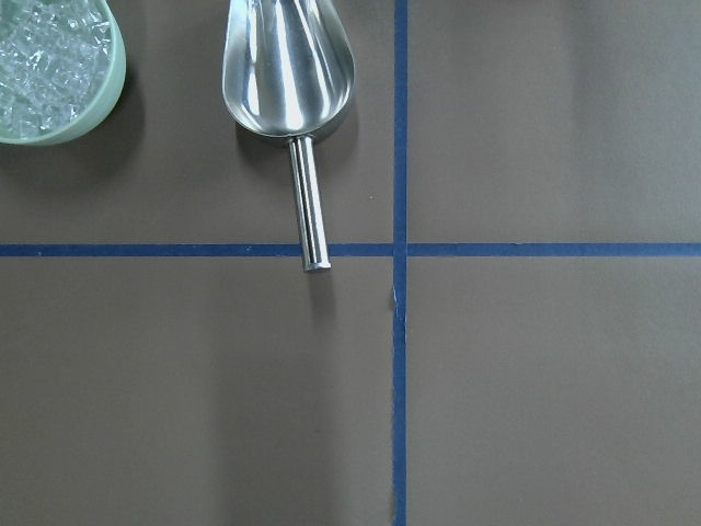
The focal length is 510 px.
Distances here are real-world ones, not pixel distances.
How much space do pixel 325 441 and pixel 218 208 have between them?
19.9 centimetres

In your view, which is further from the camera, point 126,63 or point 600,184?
point 126,63

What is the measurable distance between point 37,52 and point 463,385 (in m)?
0.407

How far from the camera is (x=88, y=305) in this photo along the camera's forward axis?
403mm

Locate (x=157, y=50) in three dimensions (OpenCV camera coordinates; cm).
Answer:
(-15.8, -17.1, 41.1)

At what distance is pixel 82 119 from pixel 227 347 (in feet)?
0.637

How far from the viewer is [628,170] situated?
15.19 inches

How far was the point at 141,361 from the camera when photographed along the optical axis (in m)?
0.398

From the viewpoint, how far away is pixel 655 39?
0.390 metres

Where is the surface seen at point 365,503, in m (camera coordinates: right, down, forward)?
(0.010, 0.183, 0.382)

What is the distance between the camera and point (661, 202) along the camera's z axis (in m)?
0.383

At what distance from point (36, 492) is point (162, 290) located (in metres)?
0.187

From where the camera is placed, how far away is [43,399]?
0.400 metres

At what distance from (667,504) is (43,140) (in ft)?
1.713

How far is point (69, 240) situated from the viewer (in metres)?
0.406

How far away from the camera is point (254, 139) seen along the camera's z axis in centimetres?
40.3

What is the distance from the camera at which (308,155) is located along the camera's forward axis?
13.92 inches

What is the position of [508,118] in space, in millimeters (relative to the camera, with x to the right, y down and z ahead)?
(122, -110, 393)

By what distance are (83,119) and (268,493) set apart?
30.5 centimetres

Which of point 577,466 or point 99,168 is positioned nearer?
point 577,466
